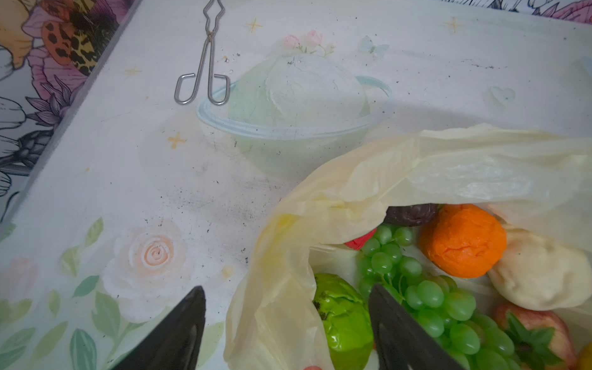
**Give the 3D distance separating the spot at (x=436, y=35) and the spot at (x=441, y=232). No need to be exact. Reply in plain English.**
The direct distance between the spot at (x=436, y=35) and the spot at (x=441, y=232) works out to 31cm.

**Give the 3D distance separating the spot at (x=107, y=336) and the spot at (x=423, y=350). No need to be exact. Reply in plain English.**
The direct distance between the spot at (x=107, y=336) and the spot at (x=423, y=350) works out to 29cm.

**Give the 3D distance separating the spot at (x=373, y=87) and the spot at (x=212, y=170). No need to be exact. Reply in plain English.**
The direct distance between the spot at (x=373, y=87) and the spot at (x=212, y=170) works out to 25cm.

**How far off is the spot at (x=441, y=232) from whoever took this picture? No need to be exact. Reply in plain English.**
In camera coordinates, the spot at (x=441, y=232) has a depth of 21cm.

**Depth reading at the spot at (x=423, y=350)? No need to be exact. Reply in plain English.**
The z-distance from the camera to the spot at (x=423, y=350) is 6cm.

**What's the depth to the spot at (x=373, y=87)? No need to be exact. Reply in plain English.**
The spot at (x=373, y=87) has a depth from the camera of 31cm.

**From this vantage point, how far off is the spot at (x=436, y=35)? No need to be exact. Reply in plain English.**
The spot at (x=436, y=35) has a depth from the camera of 34cm.

